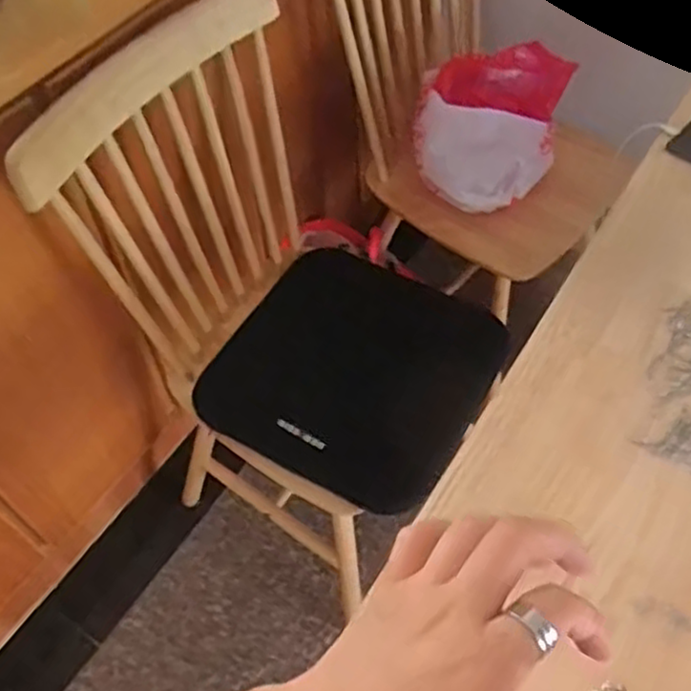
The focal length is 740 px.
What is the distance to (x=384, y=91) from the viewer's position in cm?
130.1

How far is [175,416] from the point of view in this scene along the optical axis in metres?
1.464

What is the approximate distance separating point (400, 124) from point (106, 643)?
108.2cm

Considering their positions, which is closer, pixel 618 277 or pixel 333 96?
pixel 618 277

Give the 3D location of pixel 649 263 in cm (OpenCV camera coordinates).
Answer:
(33.2, -8.9, 80.6)

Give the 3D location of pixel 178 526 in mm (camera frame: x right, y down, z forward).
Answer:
(-336, 365, 1485)

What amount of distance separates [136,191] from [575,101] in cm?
111.8

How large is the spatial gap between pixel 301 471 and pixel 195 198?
51.8 centimetres

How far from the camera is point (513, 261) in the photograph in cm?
127.4

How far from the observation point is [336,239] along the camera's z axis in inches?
61.12

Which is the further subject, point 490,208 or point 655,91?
point 655,91

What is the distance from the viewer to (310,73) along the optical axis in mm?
1303

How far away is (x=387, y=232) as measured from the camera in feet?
4.773

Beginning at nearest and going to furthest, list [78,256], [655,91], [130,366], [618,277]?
1. [618,277]
2. [78,256]
3. [130,366]
4. [655,91]

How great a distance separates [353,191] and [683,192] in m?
0.858

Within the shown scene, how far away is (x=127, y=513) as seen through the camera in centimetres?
146.0

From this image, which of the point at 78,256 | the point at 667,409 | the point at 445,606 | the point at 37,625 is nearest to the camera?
the point at 445,606

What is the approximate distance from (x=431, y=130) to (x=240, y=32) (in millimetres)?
347

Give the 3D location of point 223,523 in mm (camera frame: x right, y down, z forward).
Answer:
(-236, 345, 1429)

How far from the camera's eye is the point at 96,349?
117.6 cm

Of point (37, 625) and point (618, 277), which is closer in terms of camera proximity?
point (618, 277)

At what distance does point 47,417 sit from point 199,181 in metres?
0.453

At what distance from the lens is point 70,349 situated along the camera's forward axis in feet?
3.706
